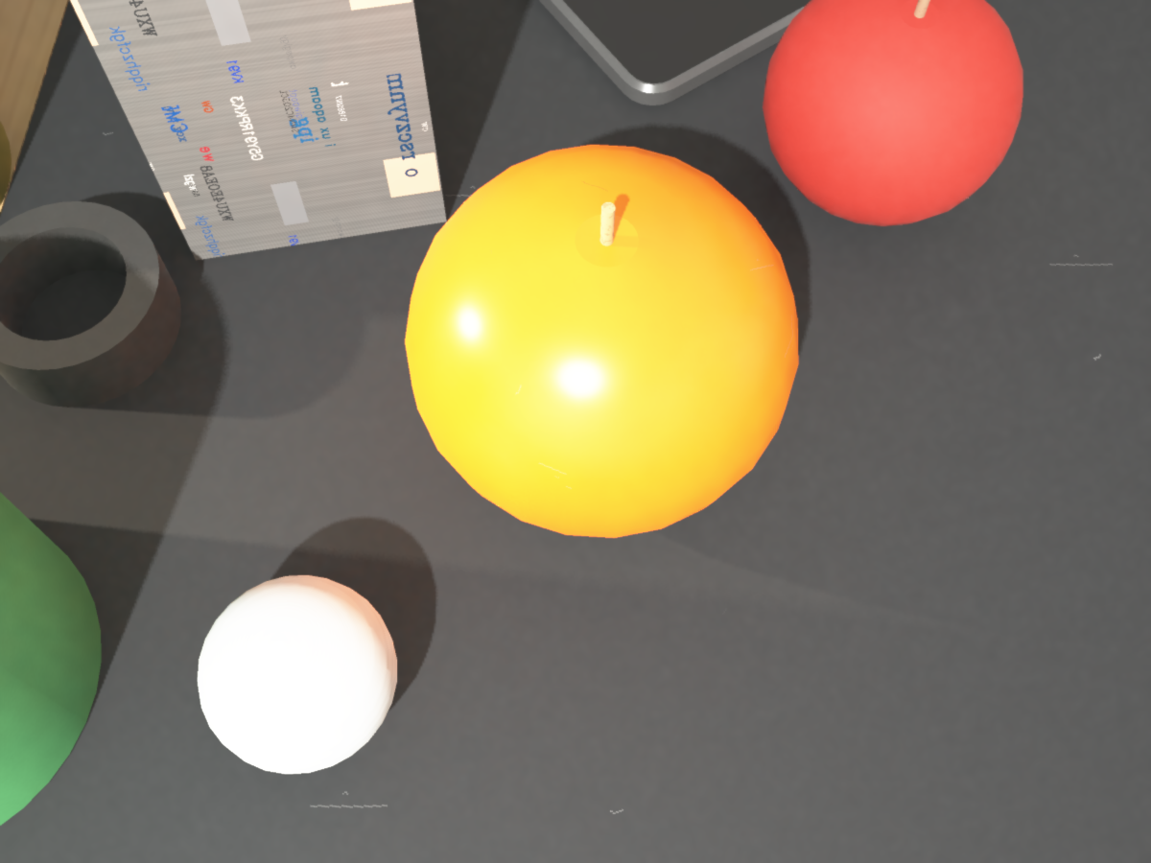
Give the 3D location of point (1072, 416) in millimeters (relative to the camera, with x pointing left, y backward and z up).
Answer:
(-122, -304, 4)

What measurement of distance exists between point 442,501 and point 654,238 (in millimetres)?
92

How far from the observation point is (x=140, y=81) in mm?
262

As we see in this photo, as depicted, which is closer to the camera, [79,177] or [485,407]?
[485,407]

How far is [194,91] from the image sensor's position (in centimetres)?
26.8

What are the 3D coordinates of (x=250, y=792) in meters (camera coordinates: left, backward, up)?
(0.069, -0.264, -0.077)

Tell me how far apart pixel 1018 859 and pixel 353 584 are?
155mm

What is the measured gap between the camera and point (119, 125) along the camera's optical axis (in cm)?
34.1

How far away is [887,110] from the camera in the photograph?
28.2 centimetres

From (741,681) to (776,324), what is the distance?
0.082 metres

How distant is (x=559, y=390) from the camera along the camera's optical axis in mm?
229

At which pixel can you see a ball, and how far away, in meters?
(297, 674), 0.235 meters

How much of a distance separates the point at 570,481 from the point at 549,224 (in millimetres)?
49

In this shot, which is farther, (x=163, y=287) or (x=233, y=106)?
(x=163, y=287)

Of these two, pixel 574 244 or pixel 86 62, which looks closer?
pixel 574 244

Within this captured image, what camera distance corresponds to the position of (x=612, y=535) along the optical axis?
0.261 metres

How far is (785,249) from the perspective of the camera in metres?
0.324

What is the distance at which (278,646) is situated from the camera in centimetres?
23.7
